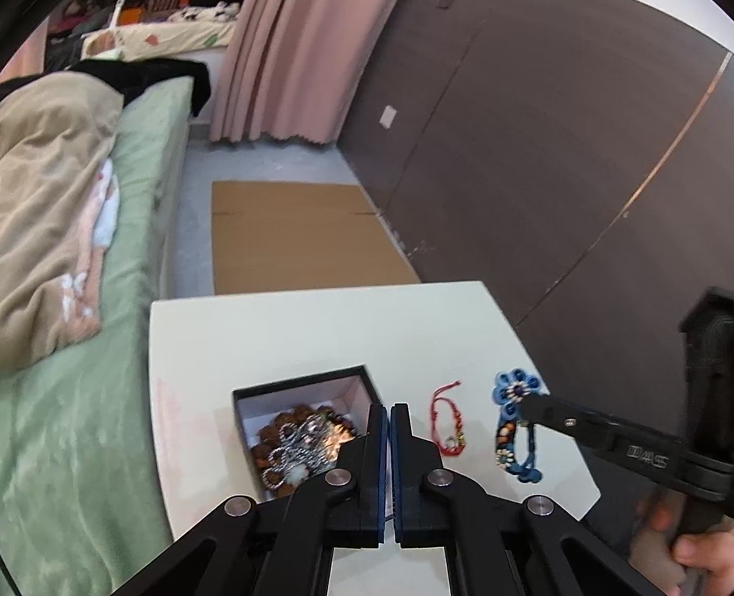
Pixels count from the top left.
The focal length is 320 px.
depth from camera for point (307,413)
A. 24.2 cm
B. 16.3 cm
A
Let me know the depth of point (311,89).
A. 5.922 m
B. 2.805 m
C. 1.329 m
C
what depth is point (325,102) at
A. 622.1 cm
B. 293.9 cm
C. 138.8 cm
C
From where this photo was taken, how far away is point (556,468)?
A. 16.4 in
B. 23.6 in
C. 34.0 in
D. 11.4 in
D
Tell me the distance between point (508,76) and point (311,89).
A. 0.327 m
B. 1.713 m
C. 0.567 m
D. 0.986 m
D
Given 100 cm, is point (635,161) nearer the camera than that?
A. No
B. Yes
B
